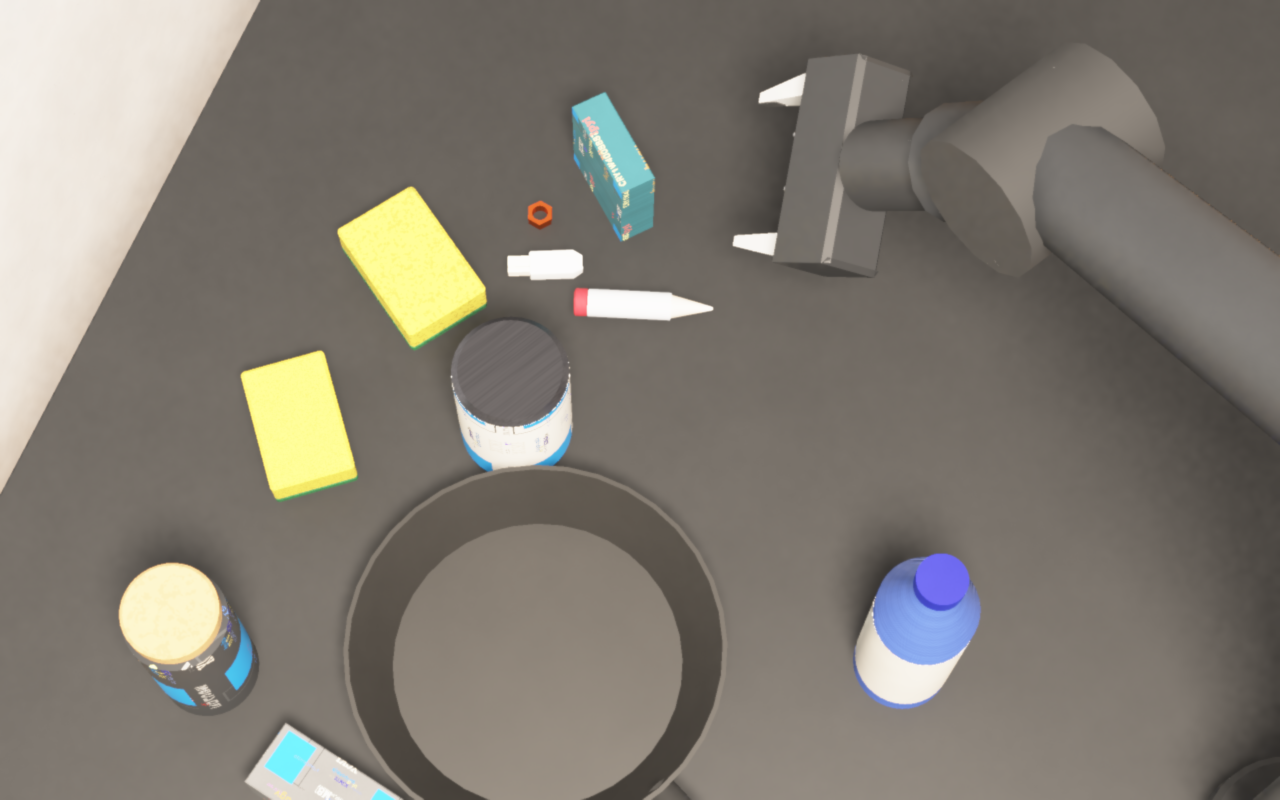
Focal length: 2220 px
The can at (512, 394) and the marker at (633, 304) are 0.5 ft apart.
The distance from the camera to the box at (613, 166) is 4.8 ft.
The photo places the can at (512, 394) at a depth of 4.5 ft.
